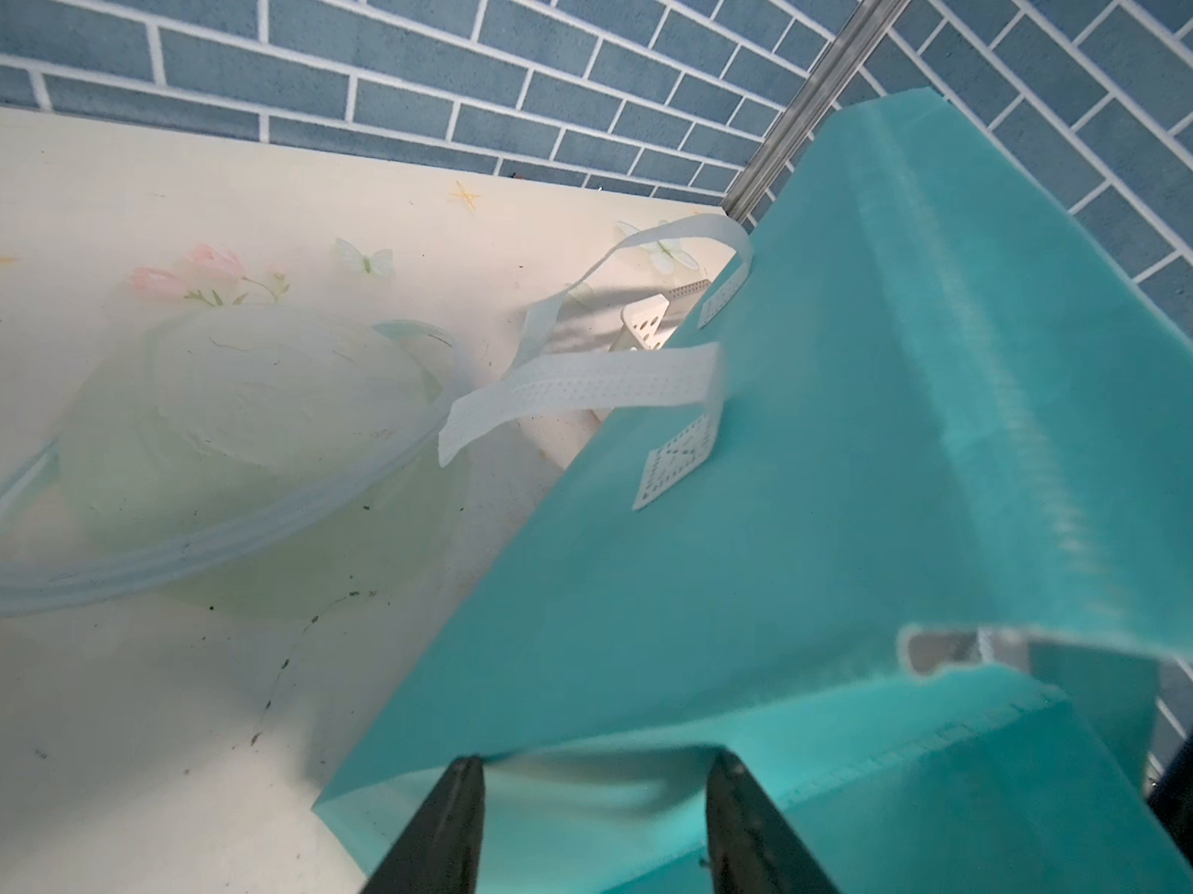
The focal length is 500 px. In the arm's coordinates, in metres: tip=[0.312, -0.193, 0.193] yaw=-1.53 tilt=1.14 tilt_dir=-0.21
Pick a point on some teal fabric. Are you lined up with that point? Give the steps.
Teal fabric: at (986, 454)
Spot straight below the gripper: (595, 762)
Gap right in the image ~ 0.018 m
Gap up in the image ~ 0.025 m
Image right, in the arm's axes = (cos(yaw), sin(yaw)) = (cos(-1.53), sin(-1.53)) = (0.041, -0.999)
Image up, in the arm's axes = (-sin(yaw), cos(yaw)) = (0.999, 0.041)
Move = gap right * image right + gap up * image up = 0.018 * (0.041, -0.999) + 0.025 * (0.999, 0.041) = (0.026, -0.017) m
New position = tip + move = (0.312, -0.193) + (0.026, -0.017) = (0.338, -0.210) m
Length of the move = sqrt(0.026**2 + (-0.017)**2) = 0.031 m
Lined up (within 0.02 m)? 0.031 >= 0.02, so no
